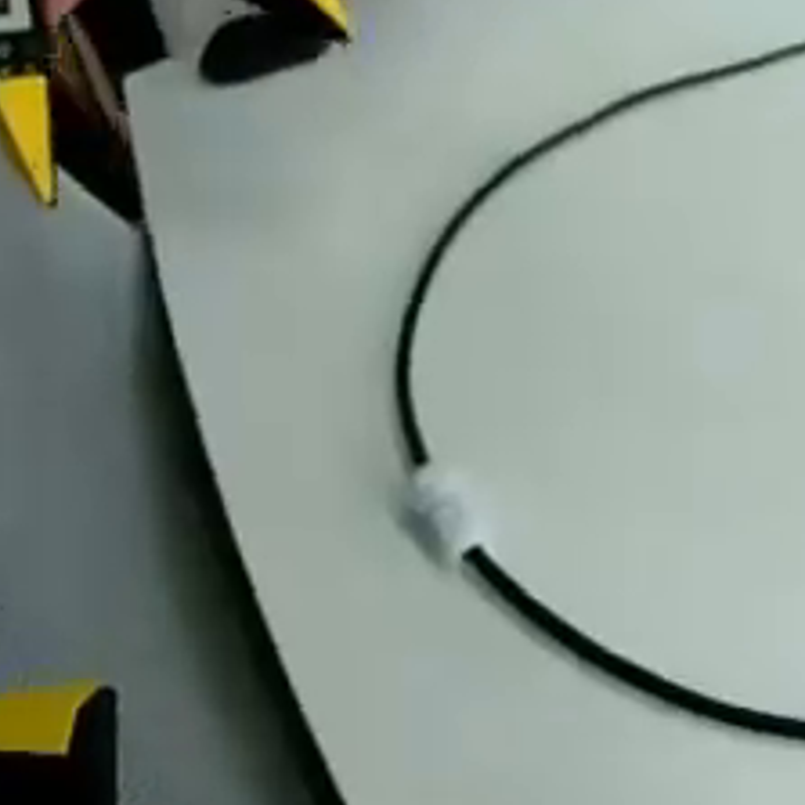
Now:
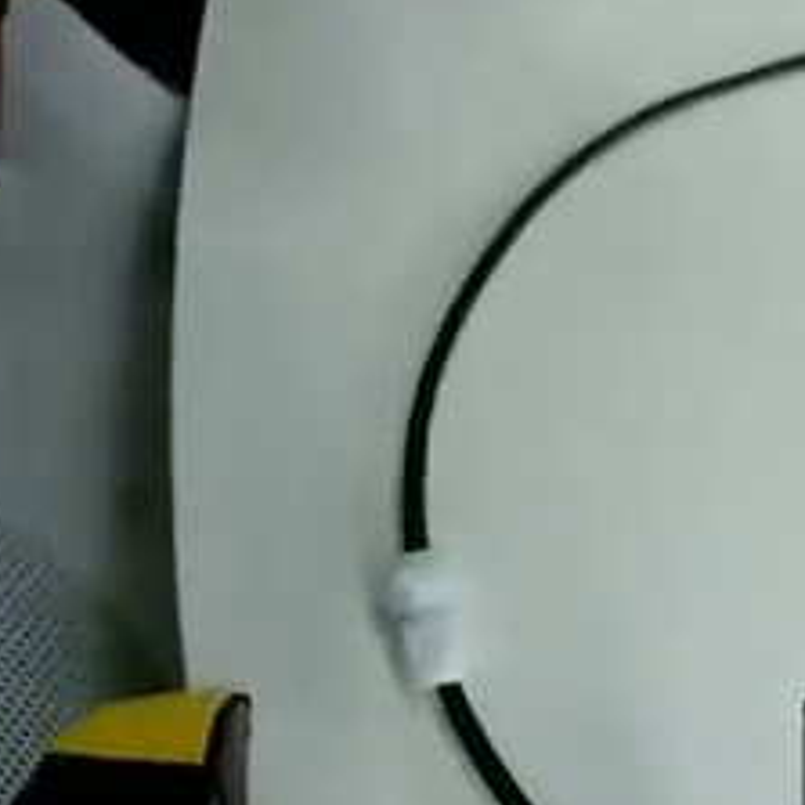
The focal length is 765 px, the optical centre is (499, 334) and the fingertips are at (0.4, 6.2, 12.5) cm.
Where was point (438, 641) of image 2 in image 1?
[456, 520]
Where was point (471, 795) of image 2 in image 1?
[508, 626]
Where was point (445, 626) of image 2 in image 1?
[459, 509]
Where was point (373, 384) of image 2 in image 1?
[360, 364]
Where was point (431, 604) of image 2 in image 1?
[443, 496]
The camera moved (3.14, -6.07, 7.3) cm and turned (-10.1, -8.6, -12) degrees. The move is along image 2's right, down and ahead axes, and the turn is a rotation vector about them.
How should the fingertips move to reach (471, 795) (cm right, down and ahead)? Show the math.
In image 1: (508, 626)
Lens distortion: too large to triangulate
Depth by eye ~ 16.1 cm
Right of the camera ~ -0.7 cm
Down from the camera ~ 11.2 cm
From the fingertips = (right, down, depth) - fingertips = (-0.7, 11.2, 16.1) - (0.4, 6.2, 12.5) = (-1.1, 5.0, 3.6) cm
Between the fingers? no
